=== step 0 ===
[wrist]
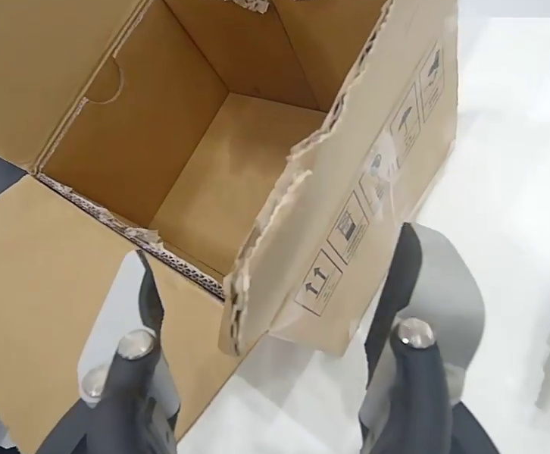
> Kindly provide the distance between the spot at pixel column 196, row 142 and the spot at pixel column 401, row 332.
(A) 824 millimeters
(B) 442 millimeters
(B) 442 millimeters
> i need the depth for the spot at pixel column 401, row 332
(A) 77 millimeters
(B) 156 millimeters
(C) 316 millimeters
(A) 77 millimeters
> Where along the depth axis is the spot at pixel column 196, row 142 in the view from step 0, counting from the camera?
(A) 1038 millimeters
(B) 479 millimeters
(B) 479 millimeters
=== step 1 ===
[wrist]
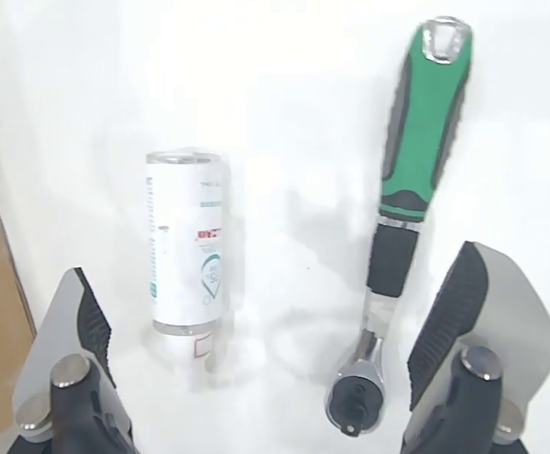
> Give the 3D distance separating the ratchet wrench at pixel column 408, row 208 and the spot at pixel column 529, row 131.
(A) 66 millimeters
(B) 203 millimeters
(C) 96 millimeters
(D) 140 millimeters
(A) 66 millimeters
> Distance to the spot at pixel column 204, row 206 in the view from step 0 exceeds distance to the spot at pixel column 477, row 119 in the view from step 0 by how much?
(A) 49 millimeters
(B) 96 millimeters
(B) 96 millimeters
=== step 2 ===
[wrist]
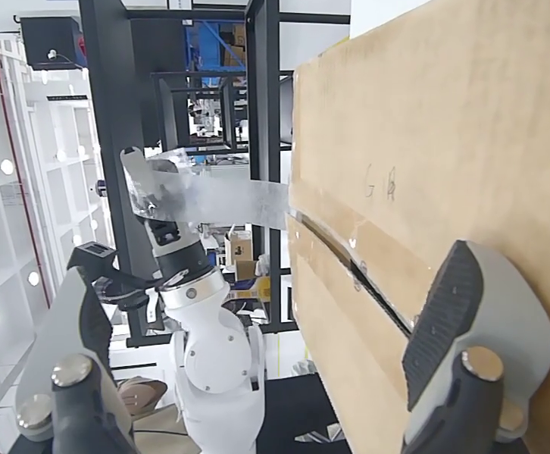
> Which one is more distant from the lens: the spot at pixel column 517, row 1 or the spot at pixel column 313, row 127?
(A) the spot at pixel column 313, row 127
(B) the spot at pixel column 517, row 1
(A) the spot at pixel column 313, row 127
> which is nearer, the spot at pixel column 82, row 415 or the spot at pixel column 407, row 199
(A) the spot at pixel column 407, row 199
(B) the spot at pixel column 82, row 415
(B) the spot at pixel column 82, row 415
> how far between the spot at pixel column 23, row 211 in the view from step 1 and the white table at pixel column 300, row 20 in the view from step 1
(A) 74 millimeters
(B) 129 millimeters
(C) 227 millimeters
(C) 227 millimeters
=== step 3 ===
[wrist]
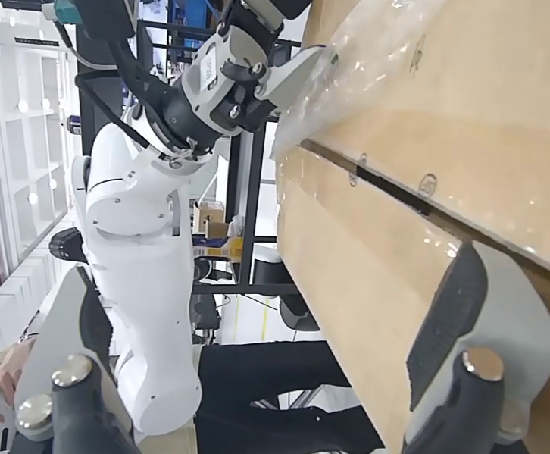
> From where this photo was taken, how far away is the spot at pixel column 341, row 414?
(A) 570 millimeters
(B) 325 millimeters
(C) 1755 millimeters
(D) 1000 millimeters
(D) 1000 millimeters
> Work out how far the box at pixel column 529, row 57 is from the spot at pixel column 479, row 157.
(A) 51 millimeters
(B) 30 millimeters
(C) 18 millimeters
(B) 30 millimeters
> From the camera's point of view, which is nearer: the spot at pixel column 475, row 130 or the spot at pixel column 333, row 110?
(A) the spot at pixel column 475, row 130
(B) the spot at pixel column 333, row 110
(A) the spot at pixel column 475, row 130
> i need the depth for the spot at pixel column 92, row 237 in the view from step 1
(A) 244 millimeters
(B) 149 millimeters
(A) 244 millimeters
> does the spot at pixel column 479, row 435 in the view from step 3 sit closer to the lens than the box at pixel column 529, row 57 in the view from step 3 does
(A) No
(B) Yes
(B) Yes
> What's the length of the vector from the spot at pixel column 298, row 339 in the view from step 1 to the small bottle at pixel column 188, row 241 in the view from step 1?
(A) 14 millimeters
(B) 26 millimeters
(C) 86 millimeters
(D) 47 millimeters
(C) 86 millimeters
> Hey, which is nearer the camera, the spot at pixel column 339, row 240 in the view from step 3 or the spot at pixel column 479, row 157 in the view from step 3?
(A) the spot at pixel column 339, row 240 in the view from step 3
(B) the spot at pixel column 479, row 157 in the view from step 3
(B) the spot at pixel column 479, row 157 in the view from step 3
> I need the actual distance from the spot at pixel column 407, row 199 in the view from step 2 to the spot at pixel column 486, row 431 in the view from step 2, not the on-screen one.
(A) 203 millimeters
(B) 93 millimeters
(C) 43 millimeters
(B) 93 millimeters
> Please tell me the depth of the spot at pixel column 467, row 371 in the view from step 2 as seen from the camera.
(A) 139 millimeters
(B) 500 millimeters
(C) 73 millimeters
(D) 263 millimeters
(C) 73 millimeters
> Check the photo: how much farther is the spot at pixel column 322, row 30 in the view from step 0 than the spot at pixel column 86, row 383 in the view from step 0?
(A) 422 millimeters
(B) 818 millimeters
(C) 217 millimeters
(C) 217 millimeters
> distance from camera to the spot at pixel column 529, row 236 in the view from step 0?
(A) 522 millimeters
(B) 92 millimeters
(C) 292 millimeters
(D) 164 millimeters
(C) 292 millimeters
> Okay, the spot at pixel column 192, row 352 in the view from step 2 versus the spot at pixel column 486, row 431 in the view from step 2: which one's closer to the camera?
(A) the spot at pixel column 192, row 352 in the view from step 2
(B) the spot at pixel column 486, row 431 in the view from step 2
(B) the spot at pixel column 486, row 431 in the view from step 2
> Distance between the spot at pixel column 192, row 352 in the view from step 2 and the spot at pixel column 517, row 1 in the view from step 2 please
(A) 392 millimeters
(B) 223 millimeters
(A) 392 millimeters
